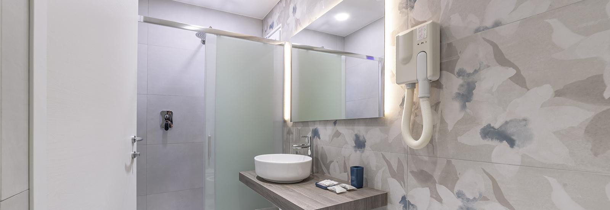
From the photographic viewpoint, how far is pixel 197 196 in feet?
9.23

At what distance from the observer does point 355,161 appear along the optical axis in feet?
5.06

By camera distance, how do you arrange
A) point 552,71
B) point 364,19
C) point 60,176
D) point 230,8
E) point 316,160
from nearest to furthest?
point 60,176 → point 552,71 → point 364,19 → point 316,160 → point 230,8

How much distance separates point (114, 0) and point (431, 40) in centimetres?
122

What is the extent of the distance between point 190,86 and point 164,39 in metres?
0.52

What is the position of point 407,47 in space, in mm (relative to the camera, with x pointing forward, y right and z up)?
(1135, 434, 243)

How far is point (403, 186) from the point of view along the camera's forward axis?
4.00ft

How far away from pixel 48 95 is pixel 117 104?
69cm

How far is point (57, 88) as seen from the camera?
559 mm

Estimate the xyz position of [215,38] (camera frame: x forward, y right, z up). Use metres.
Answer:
(2.13, -0.71, 0.53)

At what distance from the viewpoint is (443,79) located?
108 centimetres

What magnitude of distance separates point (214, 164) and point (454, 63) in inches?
69.3

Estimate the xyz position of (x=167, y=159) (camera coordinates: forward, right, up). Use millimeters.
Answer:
(2660, -1358, -535)

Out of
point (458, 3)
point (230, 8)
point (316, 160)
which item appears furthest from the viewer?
point (230, 8)

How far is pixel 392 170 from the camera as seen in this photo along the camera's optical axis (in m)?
1.28

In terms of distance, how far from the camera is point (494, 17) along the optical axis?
926mm

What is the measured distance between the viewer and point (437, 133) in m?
1.09

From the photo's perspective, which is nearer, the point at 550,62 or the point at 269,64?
the point at 550,62

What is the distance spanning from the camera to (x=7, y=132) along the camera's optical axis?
37 cm

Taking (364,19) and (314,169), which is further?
(314,169)

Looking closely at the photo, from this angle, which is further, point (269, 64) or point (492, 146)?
point (269, 64)

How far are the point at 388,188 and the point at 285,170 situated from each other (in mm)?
570

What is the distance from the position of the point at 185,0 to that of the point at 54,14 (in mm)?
2443
